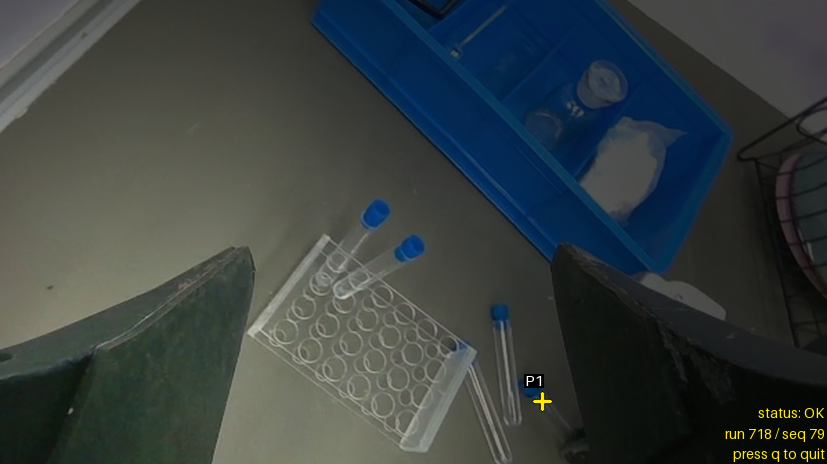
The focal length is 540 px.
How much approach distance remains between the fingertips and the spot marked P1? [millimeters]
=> 61 mm
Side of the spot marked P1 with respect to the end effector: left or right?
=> right
